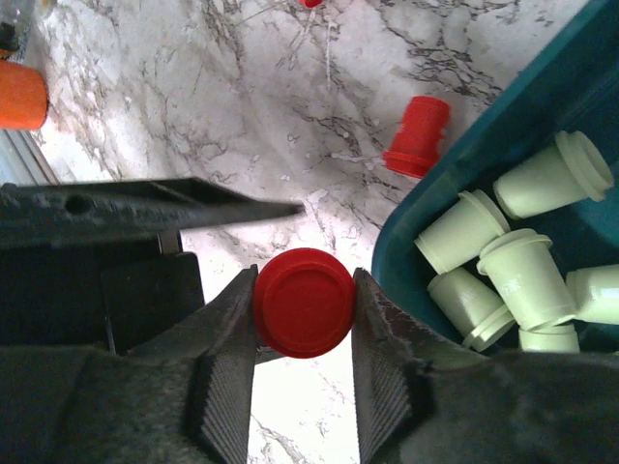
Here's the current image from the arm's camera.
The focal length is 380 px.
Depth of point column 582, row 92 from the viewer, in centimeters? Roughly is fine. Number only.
19
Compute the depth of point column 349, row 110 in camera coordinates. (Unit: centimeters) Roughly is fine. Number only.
26
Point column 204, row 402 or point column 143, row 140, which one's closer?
point column 204, row 402
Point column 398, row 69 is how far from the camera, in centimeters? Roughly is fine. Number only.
24
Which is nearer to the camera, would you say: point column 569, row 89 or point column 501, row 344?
point column 569, row 89
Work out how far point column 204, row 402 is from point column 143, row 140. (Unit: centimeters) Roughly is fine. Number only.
39
